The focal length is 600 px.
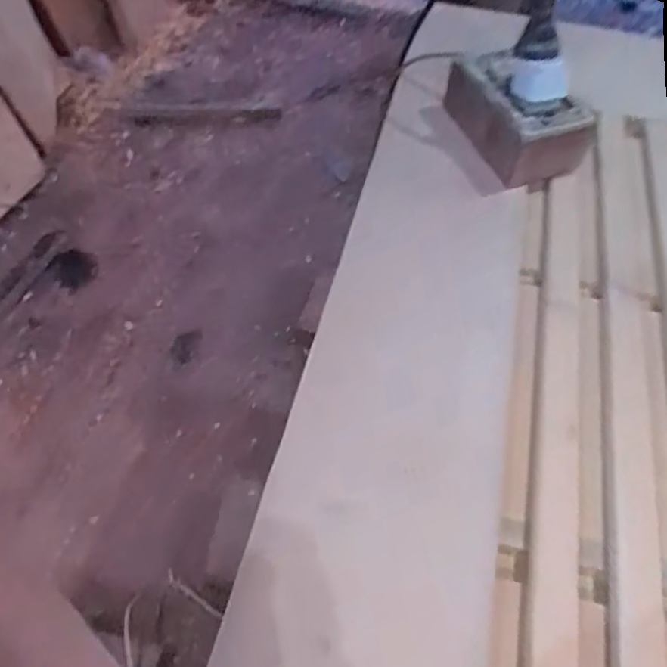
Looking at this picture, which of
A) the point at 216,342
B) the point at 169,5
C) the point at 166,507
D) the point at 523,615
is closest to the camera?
the point at 523,615

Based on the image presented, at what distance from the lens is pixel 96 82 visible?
6.508 feet

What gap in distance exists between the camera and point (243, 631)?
0.29m

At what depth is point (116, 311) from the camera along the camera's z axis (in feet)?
5.01

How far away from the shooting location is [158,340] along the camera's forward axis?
151.1 centimetres

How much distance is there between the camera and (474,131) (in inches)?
20.24

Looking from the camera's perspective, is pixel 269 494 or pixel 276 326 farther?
pixel 276 326

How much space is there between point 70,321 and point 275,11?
158.6cm

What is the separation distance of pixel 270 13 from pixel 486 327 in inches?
91.30

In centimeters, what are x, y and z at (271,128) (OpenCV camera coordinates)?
(-21.1, -70.3, 203.9)

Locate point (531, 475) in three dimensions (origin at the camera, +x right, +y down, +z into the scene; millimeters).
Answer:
(119, 86, 359)

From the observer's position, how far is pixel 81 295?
5.116 ft

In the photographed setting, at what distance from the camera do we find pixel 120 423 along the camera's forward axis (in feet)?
4.60

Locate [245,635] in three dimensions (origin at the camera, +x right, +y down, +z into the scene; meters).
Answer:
(-0.043, 0.149, 0.294)

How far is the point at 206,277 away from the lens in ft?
5.35

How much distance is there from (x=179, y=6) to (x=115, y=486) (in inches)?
70.26

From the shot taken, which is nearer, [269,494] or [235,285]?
[269,494]

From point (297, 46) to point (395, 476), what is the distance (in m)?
2.31

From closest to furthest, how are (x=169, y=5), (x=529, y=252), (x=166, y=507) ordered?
(x=529, y=252) → (x=166, y=507) → (x=169, y=5)

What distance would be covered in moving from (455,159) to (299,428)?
0.28m

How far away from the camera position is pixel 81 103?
198.0cm

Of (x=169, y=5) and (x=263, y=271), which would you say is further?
(x=169, y=5)

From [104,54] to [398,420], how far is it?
2.02m
